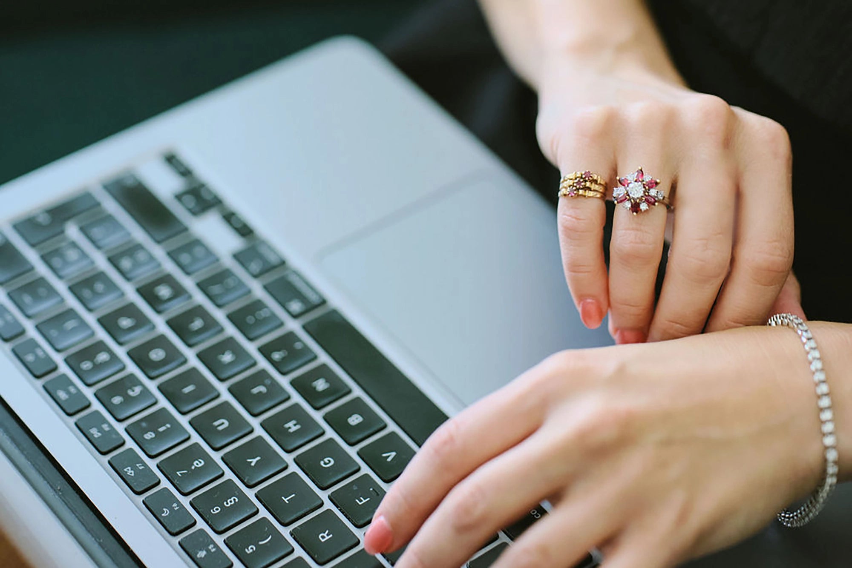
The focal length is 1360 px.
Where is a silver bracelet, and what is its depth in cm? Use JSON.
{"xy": [825, 426], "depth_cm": 44.2}
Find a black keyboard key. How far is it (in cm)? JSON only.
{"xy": [377, 376], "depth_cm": 48.6}
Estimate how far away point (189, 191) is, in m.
0.539
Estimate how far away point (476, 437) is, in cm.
42.9
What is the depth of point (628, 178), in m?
0.462
